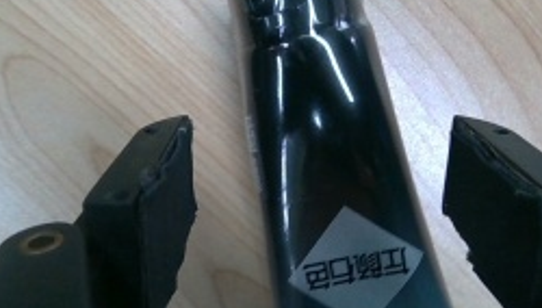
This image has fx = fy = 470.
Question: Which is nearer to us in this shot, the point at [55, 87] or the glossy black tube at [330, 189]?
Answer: The glossy black tube at [330, 189] is nearer the lens.

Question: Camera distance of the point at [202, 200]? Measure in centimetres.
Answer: The depth is 15.9 cm.

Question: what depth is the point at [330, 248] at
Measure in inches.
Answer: Roughly 5.3 in.

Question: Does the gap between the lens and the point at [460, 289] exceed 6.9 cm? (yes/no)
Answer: Yes

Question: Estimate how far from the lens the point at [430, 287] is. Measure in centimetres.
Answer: Depth: 13.9 cm.

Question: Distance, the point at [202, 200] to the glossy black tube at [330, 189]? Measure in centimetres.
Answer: The distance is about 4.8 cm.

